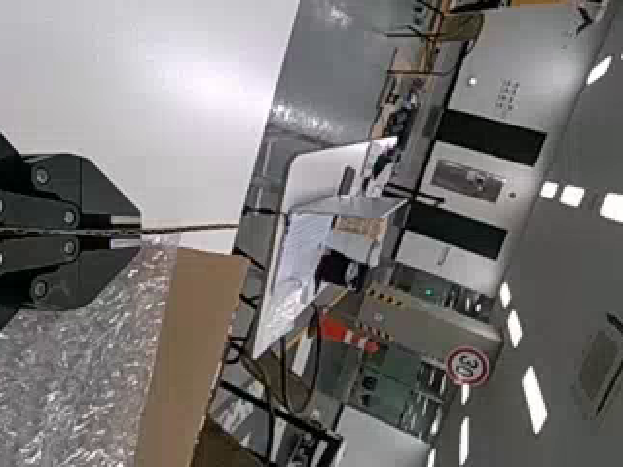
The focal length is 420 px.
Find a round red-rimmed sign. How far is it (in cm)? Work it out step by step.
Location: (468, 364)
Edge pixels: (448, 366), (489, 366)
Size in pixels = 489 − 448 = 41 px
Physical size ≈ 42.8 cm
Depth = focal length × physical size ÷ size in pixels = 420 × 42.8 ÷ 41 = 438.4 cm
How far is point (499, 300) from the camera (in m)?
9.094
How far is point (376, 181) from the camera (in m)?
1.767
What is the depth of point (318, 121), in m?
3.013
